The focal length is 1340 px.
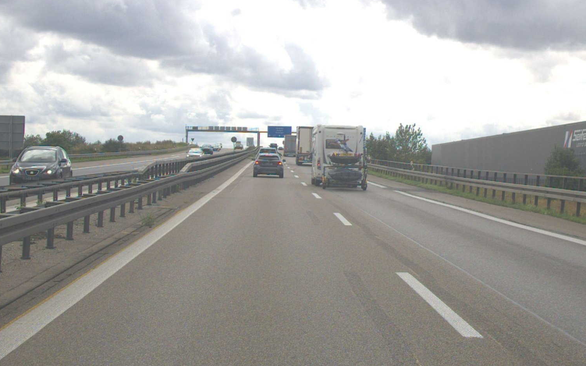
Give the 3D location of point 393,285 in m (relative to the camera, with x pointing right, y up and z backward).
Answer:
(1.16, -1.18, -15.39)

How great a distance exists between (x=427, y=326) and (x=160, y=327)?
2.35 m

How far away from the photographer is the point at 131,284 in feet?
50.0

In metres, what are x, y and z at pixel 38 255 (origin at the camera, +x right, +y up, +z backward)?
(-3.51, -0.99, -18.43)

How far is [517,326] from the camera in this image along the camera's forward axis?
39.2 feet

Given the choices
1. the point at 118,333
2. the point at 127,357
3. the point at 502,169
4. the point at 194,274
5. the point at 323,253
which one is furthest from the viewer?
the point at 502,169

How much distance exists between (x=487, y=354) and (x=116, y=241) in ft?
43.1

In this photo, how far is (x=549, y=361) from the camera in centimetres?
991

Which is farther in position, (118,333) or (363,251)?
(363,251)

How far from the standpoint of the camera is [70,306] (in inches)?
518

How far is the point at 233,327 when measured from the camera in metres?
11.6

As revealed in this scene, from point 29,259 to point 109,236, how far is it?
5254mm

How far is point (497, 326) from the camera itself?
11968 mm

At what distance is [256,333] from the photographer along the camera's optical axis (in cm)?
1129

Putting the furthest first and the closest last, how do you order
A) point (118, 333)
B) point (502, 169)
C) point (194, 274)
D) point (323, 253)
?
point (502, 169) → point (323, 253) → point (194, 274) → point (118, 333)

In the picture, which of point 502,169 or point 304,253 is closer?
point 304,253

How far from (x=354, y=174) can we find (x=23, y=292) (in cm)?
4150

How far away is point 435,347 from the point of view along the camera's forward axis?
10463 mm

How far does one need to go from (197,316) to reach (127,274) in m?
4.30

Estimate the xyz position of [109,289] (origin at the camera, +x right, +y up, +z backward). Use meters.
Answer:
(-2.01, -1.17, -14.70)

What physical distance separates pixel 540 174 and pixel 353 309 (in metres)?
33.7

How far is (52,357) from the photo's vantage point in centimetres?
984

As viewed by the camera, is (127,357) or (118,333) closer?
(127,357)
